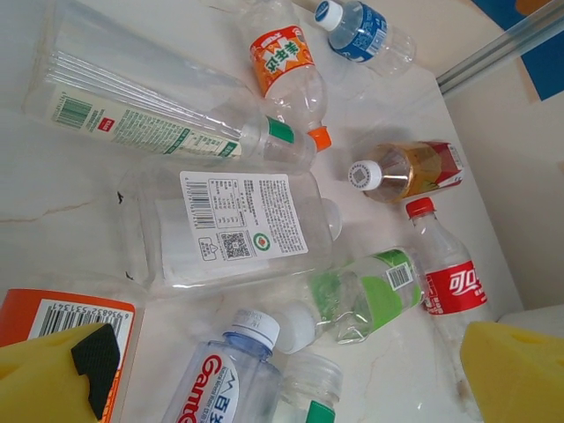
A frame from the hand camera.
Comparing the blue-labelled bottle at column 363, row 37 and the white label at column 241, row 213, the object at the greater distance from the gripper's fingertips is the blue-labelled bottle.
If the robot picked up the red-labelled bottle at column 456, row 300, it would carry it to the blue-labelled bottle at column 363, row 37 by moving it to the left in the frame.
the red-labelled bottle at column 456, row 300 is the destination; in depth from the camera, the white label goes farther
